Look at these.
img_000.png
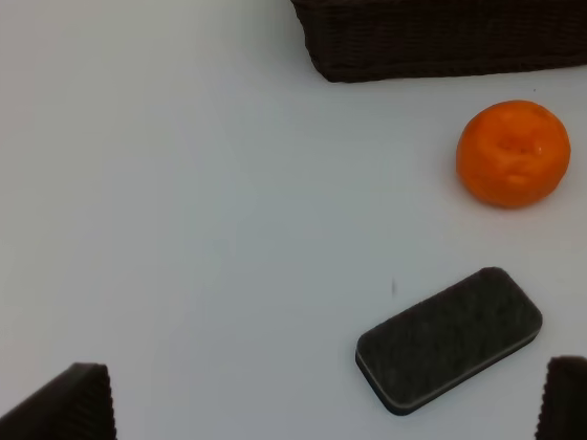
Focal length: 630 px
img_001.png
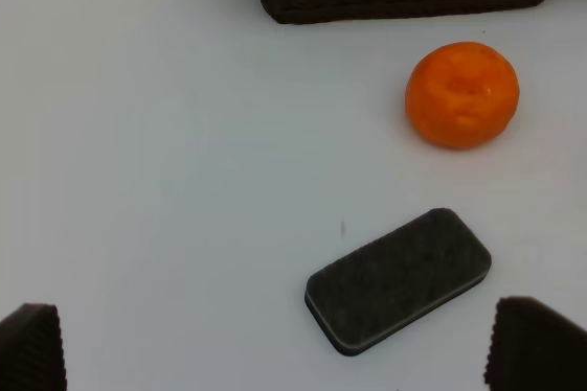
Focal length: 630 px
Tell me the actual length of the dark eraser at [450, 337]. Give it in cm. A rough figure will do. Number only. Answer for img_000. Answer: 11
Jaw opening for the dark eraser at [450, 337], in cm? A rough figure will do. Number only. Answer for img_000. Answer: 5
